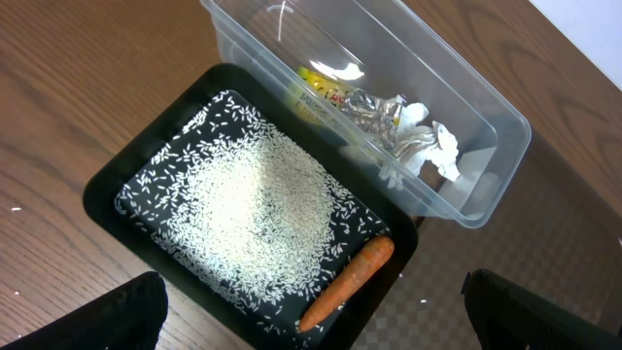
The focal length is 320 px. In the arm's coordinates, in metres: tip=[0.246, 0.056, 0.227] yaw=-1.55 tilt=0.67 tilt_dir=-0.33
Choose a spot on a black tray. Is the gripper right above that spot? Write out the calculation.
Black tray: pixel (225, 77)
Spot straight below the gripper: (249, 246)
Gap right in the image ≈ -0.032 m
Gap up in the image ≈ 0.169 m
Image right, in the arm's axes = (cos(yaw), sin(yaw)) = (cos(-1.55), sin(-1.55)) = (0.021, -1.000)
Image up, in the arm's axes = (-sin(yaw), cos(yaw)) = (1.000, 0.021)
Move = gap right × image right + gap up × image up = -0.032 × (0.021, -1.000) + 0.169 × (1.000, 0.021) = (0.168, 0.036) m
Goal = tip + move = (0.246, 0.056) + (0.168, 0.036) = (0.414, 0.092) m
Distance to move = √(0.168² + 0.036²) = 0.172 m
Lined up (within 0.02 m)? 0.172 ≥ 0.02, so no
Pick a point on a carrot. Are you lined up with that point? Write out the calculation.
Carrot: pixel (372, 257)
Spot straight below the gripper: (249, 246)
Gap right in the image ≈ 0.122 m
Gap up in the image ≈ -0.010 m
Image right, in the arm's axes = (cos(yaw), sin(yaw)) = (cos(-1.55), sin(-1.55)) = (0.021, -1.000)
Image up, in the arm's axes = (-sin(yaw), cos(yaw)) = (1.000, 0.021)
Move = gap right × image right + gap up × image up = 0.122 × (0.021, -1.000) + (-0.010) × (1.000, 0.021) = (-0.007, -0.122) m
Goal = tip + move = (0.246, 0.056) + (-0.007, -0.122) = (0.239, -0.066) m
Distance to move = √((-0.007)² + (-0.122)²) = 0.122 m
Lined up (within 0.02 m)? 0.122 ≥ 0.02, so no
